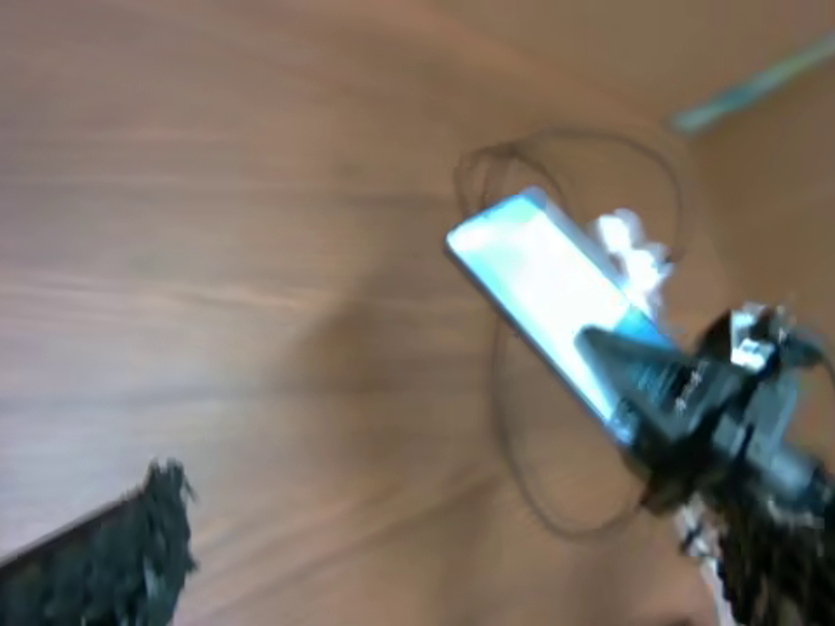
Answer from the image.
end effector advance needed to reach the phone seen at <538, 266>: 25.1cm.
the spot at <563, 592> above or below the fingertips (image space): Below.
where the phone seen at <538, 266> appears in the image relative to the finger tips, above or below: Above.
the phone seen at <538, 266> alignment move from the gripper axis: Right: 4.5cm and down: 5.4cm.
